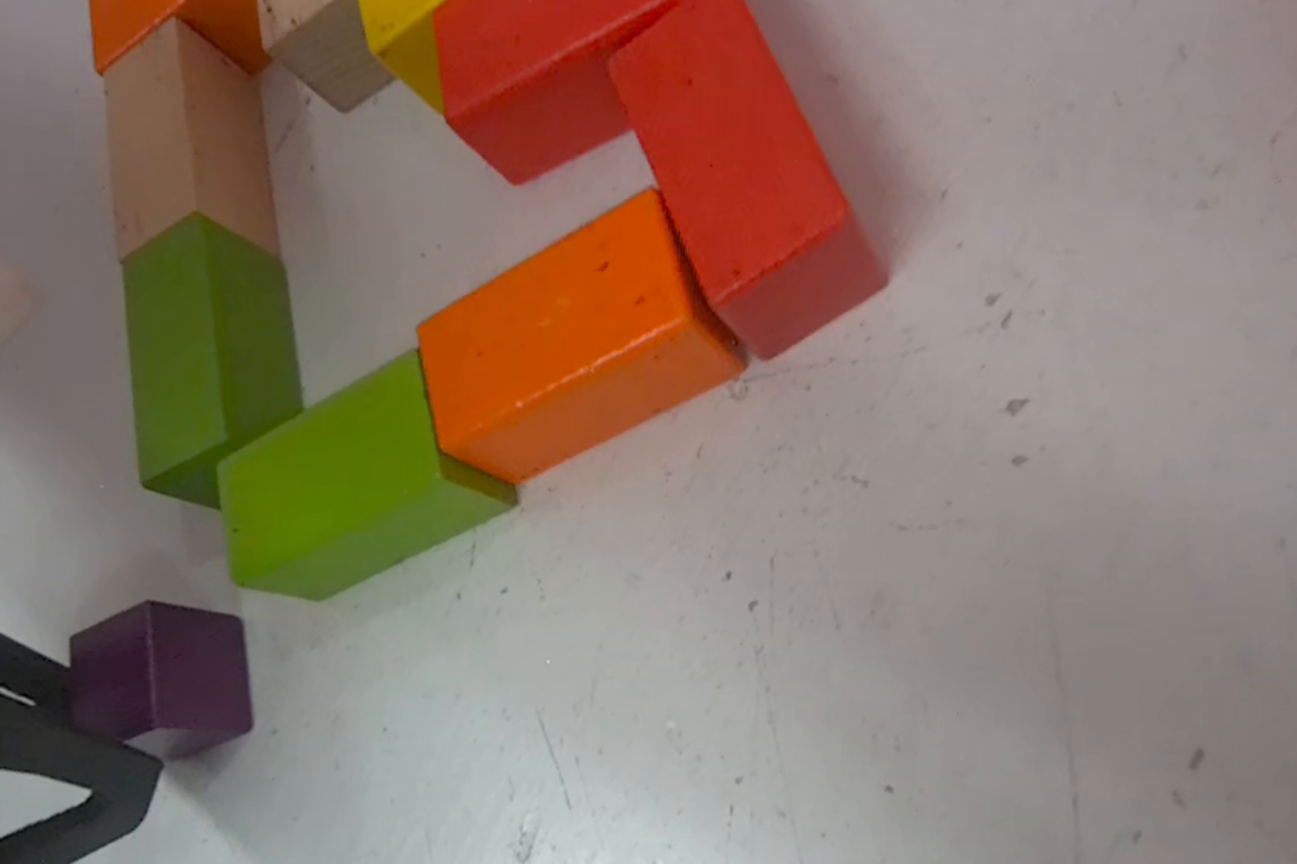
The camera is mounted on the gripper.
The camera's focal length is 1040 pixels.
Q1. What would a ruler say the orange wooden brick at (585, 340) is, lengthwise? Tell me briefly.
A1. around 6.1 cm

Q2. How far apart, point to point, are the orange wooden brick at (585, 340) and the green brick at (347, 495)? Tell me briefly.
A2. Just about 6.5 cm.

Q3. What's the depth of the orange wooden brick at (585, 340) in this frame? Tell me briefly.
A3. Roughly 20.7 cm from the viewpoint.

